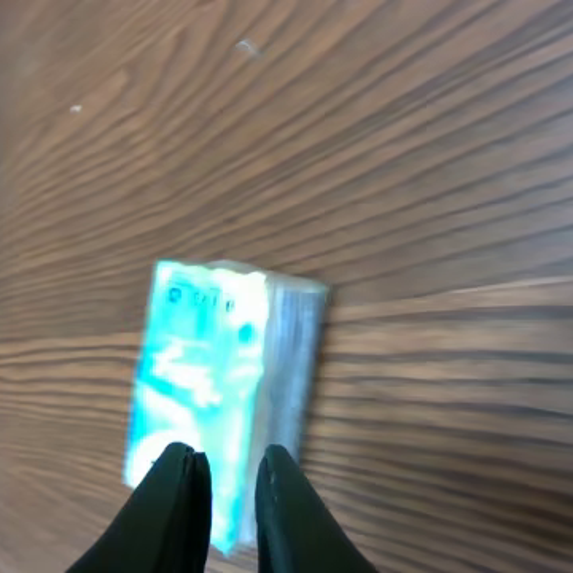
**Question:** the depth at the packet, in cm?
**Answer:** 14.1cm.

